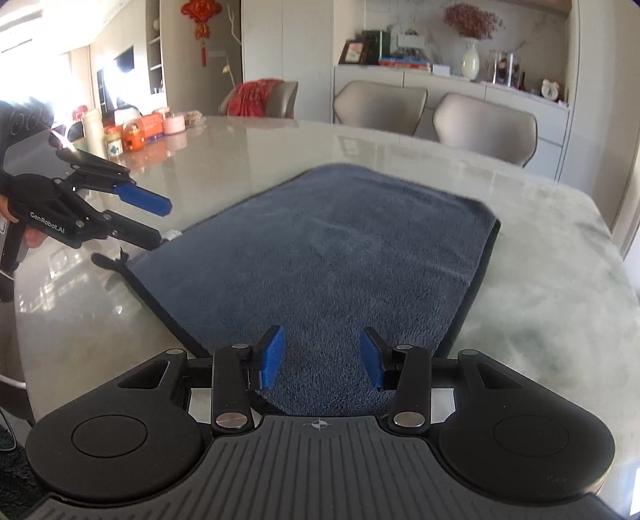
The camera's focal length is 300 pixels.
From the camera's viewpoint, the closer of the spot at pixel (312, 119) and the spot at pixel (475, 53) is the spot at pixel (475, 53).
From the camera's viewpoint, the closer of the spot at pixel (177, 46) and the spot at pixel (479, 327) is the spot at pixel (479, 327).
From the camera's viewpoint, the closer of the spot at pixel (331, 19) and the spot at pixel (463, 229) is the spot at pixel (463, 229).
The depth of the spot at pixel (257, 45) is 1.58 m.
